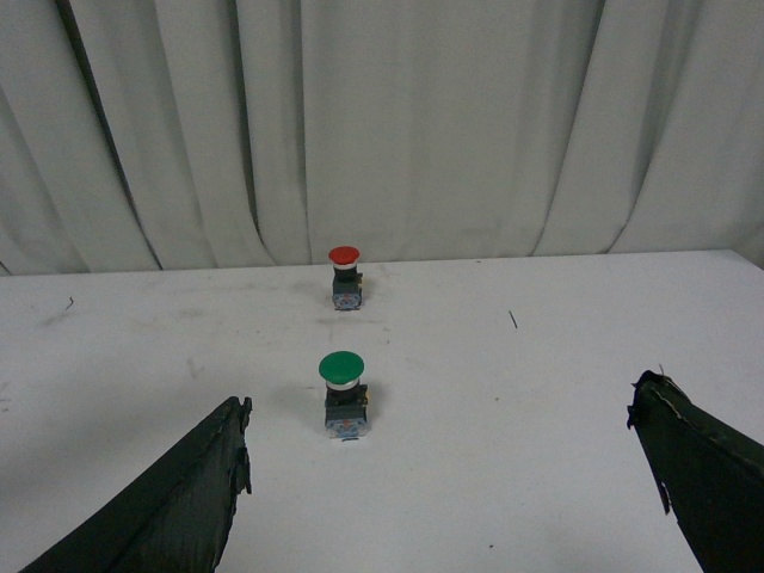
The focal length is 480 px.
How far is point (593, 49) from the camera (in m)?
0.53
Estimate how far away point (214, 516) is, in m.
0.09
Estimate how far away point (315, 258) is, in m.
0.71
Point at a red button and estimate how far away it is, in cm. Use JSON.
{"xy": [340, 256], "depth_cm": 58.4}
